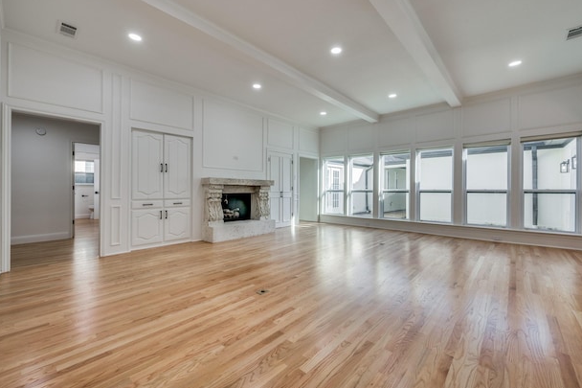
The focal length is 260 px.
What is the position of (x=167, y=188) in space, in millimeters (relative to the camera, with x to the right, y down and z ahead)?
(-2428, -111, 4960)

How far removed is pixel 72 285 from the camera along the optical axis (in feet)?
9.25

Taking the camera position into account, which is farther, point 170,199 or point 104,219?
point 170,199

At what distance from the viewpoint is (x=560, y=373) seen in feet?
5.14

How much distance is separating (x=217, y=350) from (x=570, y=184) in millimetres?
6821

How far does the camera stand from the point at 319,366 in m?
1.59

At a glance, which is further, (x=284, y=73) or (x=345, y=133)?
(x=345, y=133)

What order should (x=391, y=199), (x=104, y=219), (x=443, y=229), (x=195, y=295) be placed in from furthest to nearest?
1. (x=391, y=199)
2. (x=443, y=229)
3. (x=104, y=219)
4. (x=195, y=295)

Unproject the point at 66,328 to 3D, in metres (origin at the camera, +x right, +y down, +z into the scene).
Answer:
(-1.75, 1.04, 1.96)

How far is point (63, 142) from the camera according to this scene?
540cm

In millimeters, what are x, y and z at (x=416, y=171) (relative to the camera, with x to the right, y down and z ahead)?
(3275, -598, 6767)

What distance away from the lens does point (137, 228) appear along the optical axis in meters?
4.53

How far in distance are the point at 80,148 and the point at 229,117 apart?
232 inches

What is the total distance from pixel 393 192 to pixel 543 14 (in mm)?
4608

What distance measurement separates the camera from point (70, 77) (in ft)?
12.4

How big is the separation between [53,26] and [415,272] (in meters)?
5.70

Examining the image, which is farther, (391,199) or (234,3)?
(391,199)

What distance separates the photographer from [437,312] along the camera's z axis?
2310 millimetres

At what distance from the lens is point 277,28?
3.31 meters

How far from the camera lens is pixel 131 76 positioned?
4394 mm

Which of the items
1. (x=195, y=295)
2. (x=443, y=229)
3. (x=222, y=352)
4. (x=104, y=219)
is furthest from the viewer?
(x=443, y=229)

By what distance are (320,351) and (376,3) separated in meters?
3.26

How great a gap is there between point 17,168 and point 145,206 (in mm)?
2752
